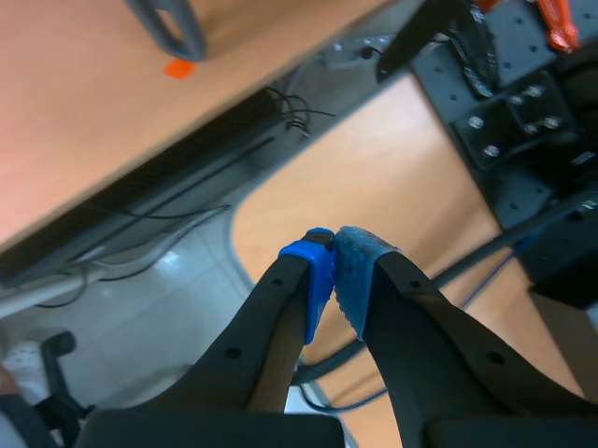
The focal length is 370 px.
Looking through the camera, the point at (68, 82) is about 35.1 centimeters away.
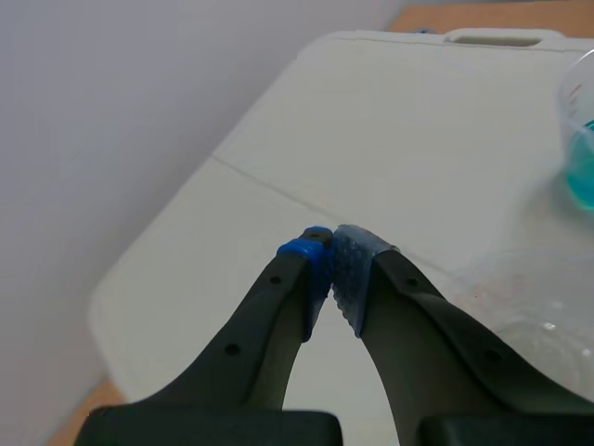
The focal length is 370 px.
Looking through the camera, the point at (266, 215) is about 42.9 centimeters away.
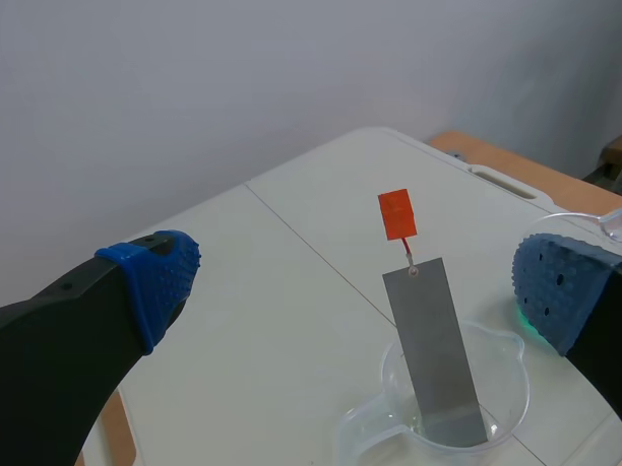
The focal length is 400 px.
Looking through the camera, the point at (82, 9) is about 53.0 centimeters away.
